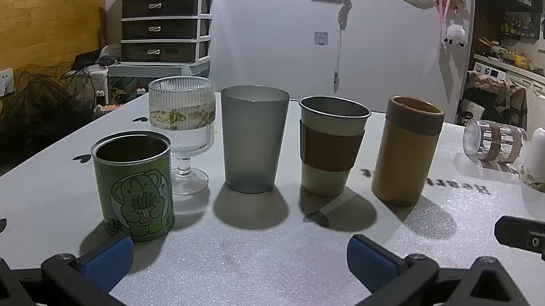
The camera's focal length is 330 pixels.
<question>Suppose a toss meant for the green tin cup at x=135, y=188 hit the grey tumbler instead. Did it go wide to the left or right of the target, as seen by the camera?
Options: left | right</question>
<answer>right</answer>
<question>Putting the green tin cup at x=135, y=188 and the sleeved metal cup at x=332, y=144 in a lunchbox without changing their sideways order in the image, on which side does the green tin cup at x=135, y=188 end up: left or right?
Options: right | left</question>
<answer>left</answer>
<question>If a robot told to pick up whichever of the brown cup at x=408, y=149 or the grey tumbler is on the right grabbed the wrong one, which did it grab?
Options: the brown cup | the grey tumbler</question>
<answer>the grey tumbler</answer>
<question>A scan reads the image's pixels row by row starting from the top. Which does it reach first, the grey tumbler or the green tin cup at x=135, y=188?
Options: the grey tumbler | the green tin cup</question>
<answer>the grey tumbler</answer>
